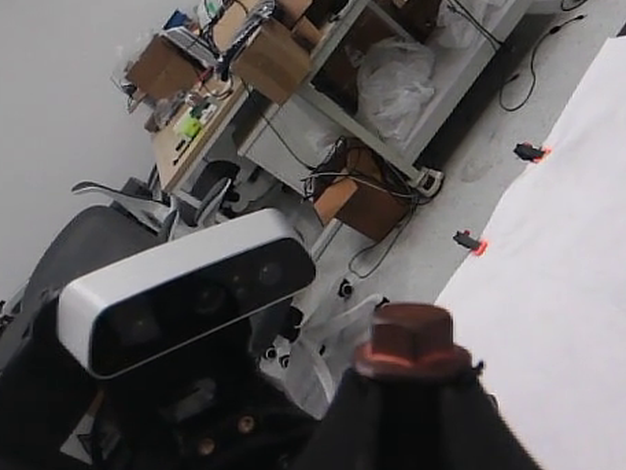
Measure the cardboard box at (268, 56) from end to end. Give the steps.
Real size ≈ 19.0 cm
Edges: (249, 42), (301, 81)
Size in pixels = √((301 - 249)² + (81 - 42)²) = 65 px
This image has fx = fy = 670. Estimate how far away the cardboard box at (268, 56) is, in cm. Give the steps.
Distance from the camera = focal length × real size / size in pixels = 670 × 19.0 / 65 = 195.8 cm
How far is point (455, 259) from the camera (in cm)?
205.4
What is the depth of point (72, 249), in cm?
226.3
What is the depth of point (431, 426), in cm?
10.2
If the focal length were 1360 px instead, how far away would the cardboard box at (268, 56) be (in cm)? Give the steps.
Distance from the camera = focal length × real size / size in pixels = 1360 × 19.0 / 65 = 397.5 cm
